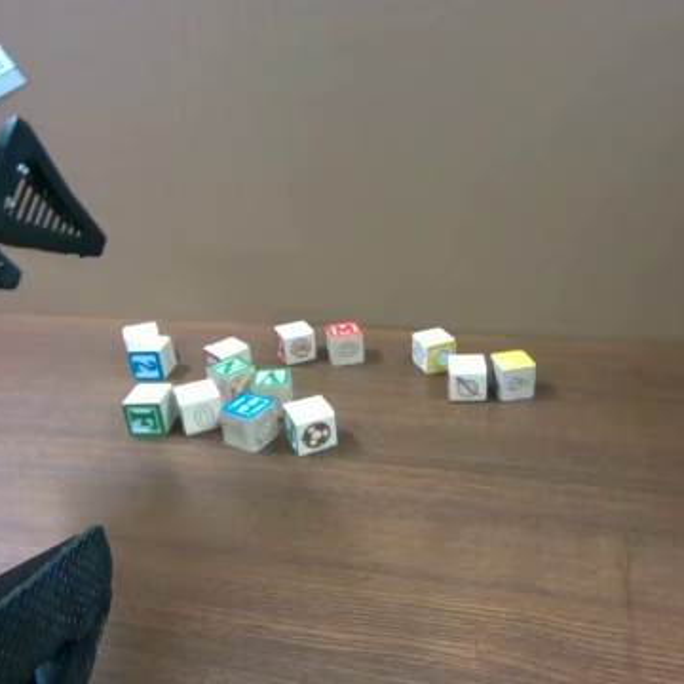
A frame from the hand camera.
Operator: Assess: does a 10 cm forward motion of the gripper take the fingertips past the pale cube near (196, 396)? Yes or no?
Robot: No.
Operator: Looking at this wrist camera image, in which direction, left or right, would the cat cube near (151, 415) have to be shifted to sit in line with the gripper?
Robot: Right.
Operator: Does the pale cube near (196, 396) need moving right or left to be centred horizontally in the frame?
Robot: Right.
